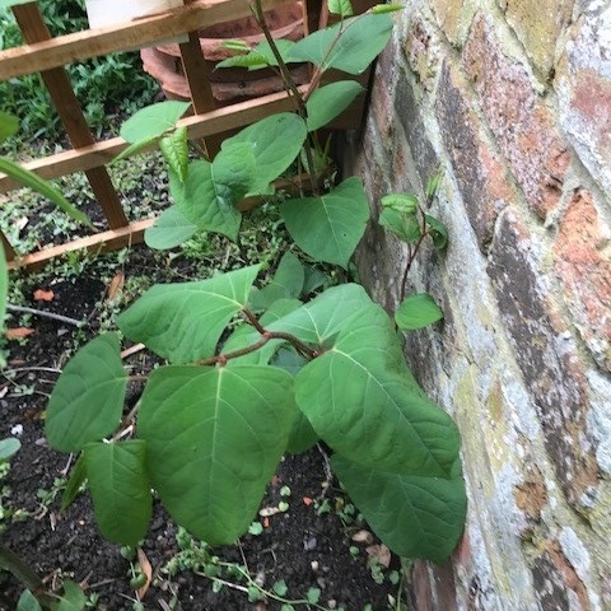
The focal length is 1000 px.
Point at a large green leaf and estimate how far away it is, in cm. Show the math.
Location: (215, 442)
Edge pixels: (200, 537), (227, 368)
Size in pixels = √((227 - 200)² + (537 - 368)²) = 171 px
Physical size ≈ 10.3 cm
Depth = focal length × physical size / size in pixels = 1000 × 10.3 / 171 = 60.2 cm
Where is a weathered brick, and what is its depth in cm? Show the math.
Location: (545, 357)
Edge pixels: (502, 217), (586, 509)
Size in pixels = √((586 - 502)² + (509 - 217)²) = 304 px
Physical size ≈ 17.8 cm
Depth = focal length × physical size / size in pixels = 1000 × 17.8 / 304 = 58.6 cm
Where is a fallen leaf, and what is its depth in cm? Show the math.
Location: (145, 572)
Edge pixels: (139, 547), (143, 597)
Size in pixels = √((143 - 139)² + (597 - 547)²) = 50 px
Physical size ≈ 4.5 cm
Depth = focal length × physical size / size in pixels = 1000 × 4.5 / 50 = 90.0 cm
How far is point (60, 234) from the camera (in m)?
1.177
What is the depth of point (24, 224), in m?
1.185
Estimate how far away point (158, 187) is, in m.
1.221
